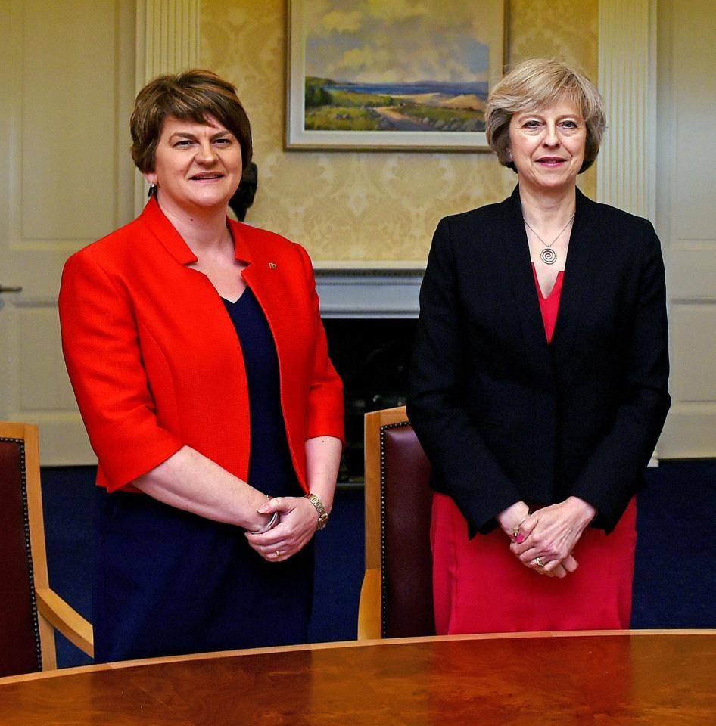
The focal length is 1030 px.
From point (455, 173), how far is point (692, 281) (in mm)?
1638

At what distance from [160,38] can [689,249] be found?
3382 millimetres

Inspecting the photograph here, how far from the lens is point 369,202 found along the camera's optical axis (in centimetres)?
596

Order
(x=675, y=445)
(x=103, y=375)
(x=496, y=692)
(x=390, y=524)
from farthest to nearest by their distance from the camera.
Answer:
(x=675, y=445) → (x=390, y=524) → (x=103, y=375) → (x=496, y=692)

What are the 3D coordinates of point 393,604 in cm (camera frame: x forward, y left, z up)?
(212, -7, -50)

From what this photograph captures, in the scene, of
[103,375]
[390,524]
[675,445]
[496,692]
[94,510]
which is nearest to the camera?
[496,692]

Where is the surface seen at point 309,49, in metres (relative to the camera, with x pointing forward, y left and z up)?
(5.80, 0.27, 1.77)

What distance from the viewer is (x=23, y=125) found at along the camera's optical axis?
5852mm

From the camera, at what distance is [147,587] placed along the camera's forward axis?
1766 mm

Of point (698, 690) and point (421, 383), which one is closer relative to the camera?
point (698, 690)

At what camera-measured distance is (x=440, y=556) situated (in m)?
1.96

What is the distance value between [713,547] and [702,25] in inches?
132

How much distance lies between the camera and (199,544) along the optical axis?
177 cm

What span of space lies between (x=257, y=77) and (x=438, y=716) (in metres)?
5.10

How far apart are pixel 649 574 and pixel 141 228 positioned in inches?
120

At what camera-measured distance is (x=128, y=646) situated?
176 cm

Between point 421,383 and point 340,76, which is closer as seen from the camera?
point 421,383

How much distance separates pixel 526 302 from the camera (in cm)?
184

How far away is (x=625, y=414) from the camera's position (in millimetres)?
1873

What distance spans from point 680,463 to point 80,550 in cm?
364

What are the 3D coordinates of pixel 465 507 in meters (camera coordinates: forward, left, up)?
(1.83, -0.19, -0.26)

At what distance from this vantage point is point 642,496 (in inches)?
214

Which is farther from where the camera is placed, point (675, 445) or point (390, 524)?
point (675, 445)
